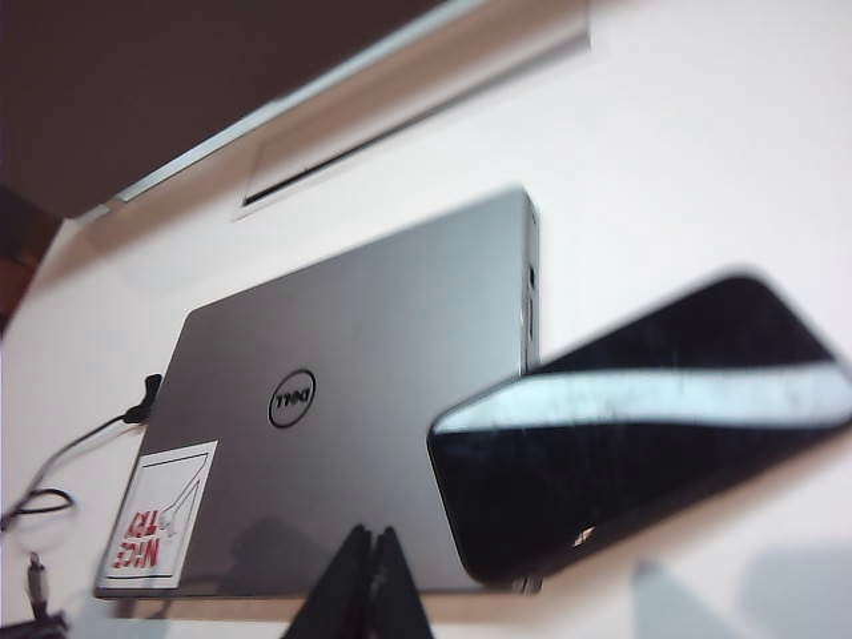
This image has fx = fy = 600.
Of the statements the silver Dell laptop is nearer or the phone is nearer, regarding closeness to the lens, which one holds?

the phone is nearer

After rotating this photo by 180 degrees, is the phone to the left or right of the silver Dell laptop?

left

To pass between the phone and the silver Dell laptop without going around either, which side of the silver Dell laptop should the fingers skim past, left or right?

right

